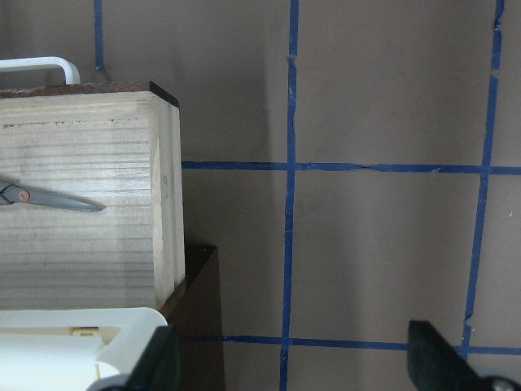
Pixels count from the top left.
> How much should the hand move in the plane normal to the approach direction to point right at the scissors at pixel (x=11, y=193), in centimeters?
left 26.9, then up 3.4
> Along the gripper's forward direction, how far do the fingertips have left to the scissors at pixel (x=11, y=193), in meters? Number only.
0.231
